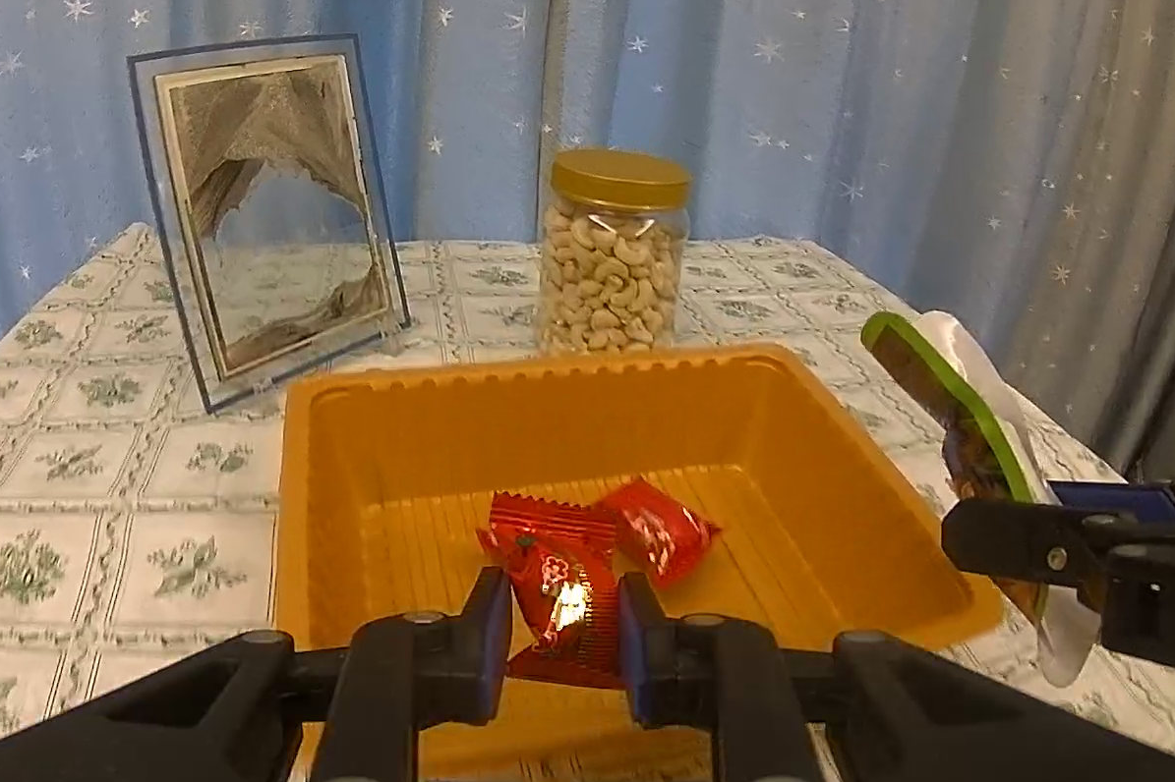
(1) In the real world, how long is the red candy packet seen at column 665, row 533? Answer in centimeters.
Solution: 5.1
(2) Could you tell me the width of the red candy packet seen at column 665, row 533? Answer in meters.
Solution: 0.034
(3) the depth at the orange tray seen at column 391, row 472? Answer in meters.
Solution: 0.367
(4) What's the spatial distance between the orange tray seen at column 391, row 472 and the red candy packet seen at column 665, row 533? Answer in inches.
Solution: 5.6
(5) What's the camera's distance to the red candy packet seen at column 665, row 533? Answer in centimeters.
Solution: 32.8
